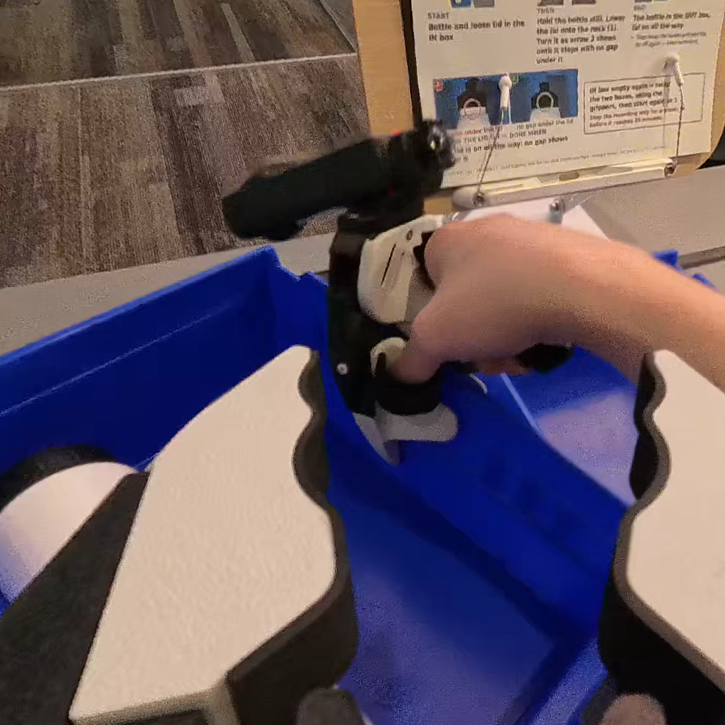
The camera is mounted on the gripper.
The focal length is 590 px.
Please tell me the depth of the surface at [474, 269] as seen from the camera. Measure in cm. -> 23.9 centimetres
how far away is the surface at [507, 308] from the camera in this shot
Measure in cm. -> 22.8 centimetres
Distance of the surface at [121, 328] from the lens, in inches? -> 13.7 inches
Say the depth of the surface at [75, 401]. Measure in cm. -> 35.3 centimetres
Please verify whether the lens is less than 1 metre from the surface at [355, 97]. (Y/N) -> N
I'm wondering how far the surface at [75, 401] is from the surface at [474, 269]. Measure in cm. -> 23.2 centimetres
